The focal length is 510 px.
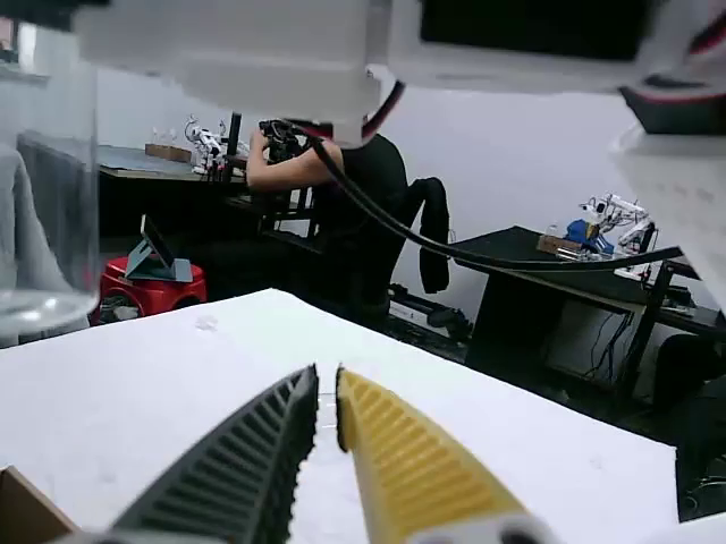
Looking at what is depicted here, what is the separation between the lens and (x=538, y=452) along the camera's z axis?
1.700 feet

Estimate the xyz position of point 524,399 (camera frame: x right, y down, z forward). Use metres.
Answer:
(0.195, 0.154, 0.626)

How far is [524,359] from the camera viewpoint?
161.3 cm

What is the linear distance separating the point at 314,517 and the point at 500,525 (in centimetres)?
33.9

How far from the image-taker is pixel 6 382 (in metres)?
0.470

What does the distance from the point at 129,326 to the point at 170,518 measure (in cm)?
60.9

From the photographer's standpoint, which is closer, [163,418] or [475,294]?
[163,418]

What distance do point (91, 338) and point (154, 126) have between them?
198.6 cm

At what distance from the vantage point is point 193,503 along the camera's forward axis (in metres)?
0.083

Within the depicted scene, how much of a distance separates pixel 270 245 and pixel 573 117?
1340mm

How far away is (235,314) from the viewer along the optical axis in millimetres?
724

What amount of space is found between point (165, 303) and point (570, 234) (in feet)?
4.725

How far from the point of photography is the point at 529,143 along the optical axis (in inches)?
84.94

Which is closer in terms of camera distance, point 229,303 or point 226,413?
point 226,413

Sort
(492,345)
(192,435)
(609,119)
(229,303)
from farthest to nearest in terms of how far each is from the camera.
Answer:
1. (609,119)
2. (492,345)
3. (229,303)
4. (192,435)

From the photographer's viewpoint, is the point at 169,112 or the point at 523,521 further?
the point at 169,112

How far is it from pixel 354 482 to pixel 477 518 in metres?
0.366

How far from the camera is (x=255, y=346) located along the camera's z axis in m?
0.636

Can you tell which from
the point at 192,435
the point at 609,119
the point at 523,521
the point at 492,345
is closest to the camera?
the point at 523,521

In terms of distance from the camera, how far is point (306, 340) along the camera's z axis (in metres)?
0.678

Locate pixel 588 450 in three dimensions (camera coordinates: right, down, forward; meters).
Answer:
(0.234, 0.186, 0.540)

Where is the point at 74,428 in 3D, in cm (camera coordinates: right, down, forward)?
(-24.0, 12.9, 42.4)

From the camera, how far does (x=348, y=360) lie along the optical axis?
2.098 feet
